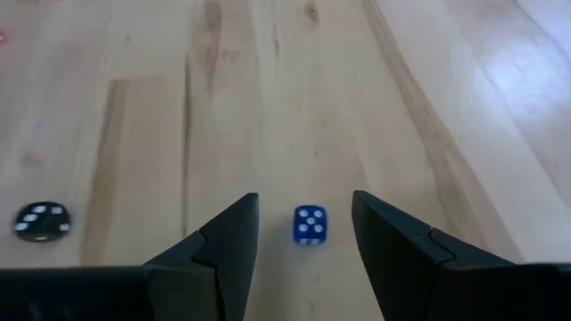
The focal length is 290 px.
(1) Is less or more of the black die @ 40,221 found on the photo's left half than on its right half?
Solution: more
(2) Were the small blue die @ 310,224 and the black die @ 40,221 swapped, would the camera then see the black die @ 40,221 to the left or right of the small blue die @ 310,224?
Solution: right
